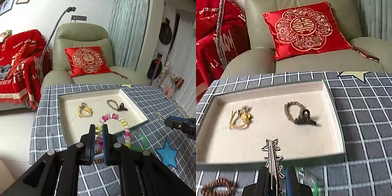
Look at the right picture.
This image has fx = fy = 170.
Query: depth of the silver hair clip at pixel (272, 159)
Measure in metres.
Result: 0.125 metres
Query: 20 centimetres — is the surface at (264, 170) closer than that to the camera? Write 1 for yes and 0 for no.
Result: 1
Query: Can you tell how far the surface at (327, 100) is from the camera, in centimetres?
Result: 37.1 centimetres
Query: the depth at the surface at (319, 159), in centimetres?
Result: 24.5 centimetres
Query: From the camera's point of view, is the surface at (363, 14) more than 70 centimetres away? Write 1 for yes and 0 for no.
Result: 1
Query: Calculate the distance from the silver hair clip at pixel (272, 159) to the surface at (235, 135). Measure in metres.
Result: 0.233 metres
